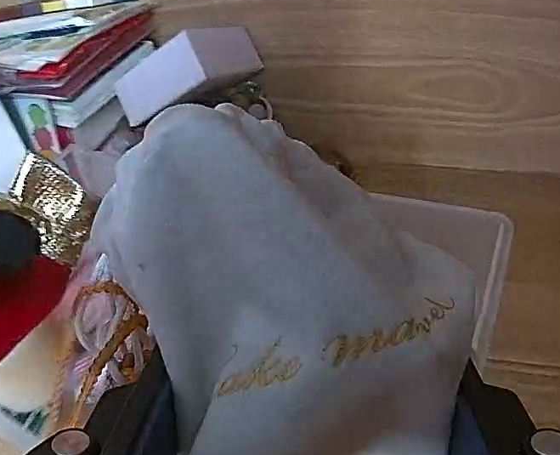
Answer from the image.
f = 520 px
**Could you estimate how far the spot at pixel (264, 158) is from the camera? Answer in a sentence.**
From the viewpoint of this photo, the spot at pixel (264, 158) is 10.3 centimeters away.

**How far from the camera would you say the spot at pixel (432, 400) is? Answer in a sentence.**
The image puts the spot at pixel (432, 400) at a depth of 8.7 centimeters.

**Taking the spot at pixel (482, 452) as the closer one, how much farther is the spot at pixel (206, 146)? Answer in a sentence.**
The spot at pixel (206, 146) is more remote from the camera than the spot at pixel (482, 452) by 2.8 centimeters.

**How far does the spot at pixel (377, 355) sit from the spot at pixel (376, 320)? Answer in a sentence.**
Measured in 3D, the distance from the spot at pixel (376, 320) to the spot at pixel (377, 355) is 0.6 centimeters.

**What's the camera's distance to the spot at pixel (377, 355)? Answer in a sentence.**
The distance between the lens and the spot at pixel (377, 355) is 8.5 centimeters.

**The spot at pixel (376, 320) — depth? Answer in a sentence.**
The estimated depth of the spot at pixel (376, 320) from the camera is 8.7 centimeters.

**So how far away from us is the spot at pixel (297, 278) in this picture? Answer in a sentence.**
The distance from the camera to the spot at pixel (297, 278) is 9.0 centimeters.

